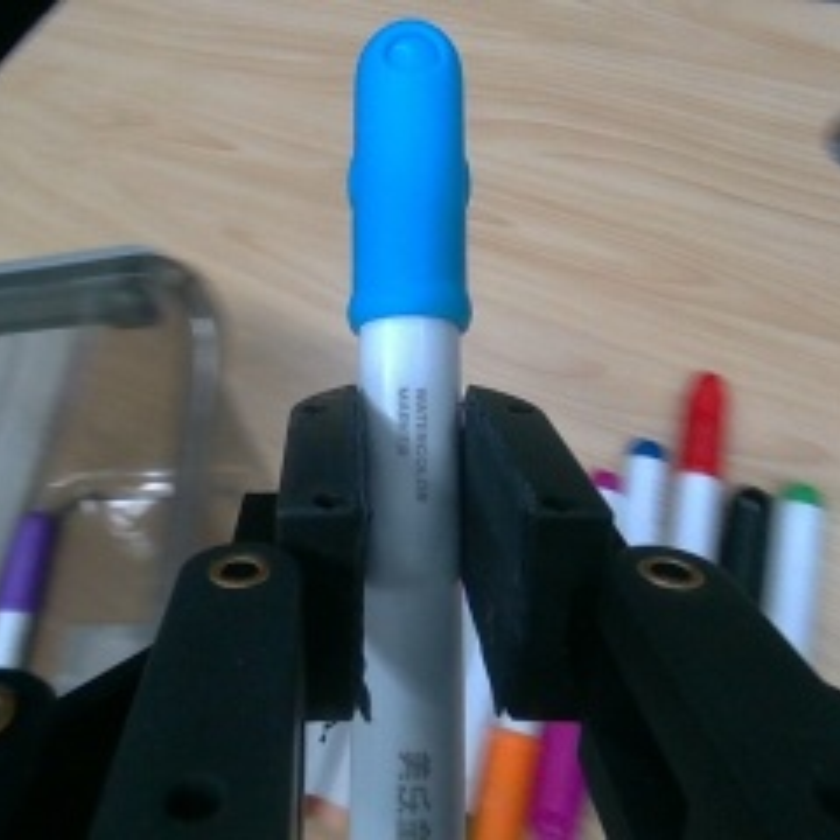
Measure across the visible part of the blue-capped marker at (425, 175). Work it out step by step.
Actual span ≈ 1.6 cm
Edges: (348, 175), (467, 175)
Apparent span = 467 - 348 = 119 px
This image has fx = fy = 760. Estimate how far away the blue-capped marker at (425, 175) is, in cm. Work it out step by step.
Distance from the camera = focal length * actual span / apparent span = 760 * 1.6 / 119 = 10.2 cm
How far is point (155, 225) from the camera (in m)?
0.442
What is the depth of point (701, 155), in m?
0.370
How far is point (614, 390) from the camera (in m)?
0.326
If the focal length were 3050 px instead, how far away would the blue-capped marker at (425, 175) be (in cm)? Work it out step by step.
Distance from the camera = focal length * actual span / apparent span = 3050 * 1.6 / 119 = 41.0 cm
